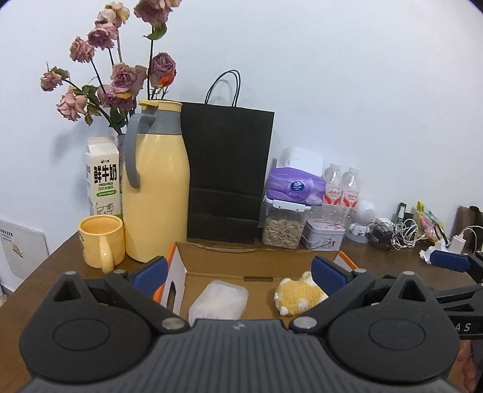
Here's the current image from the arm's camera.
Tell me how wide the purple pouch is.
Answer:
Approx. 81 millimeters.
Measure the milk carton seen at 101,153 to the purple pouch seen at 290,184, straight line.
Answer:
Approx. 441 millimeters.
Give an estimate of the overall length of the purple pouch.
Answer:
Approx. 135 millimeters.
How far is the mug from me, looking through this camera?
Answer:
Approx. 331 millimeters.
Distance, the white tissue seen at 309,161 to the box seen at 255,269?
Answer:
Approx. 316 millimeters.
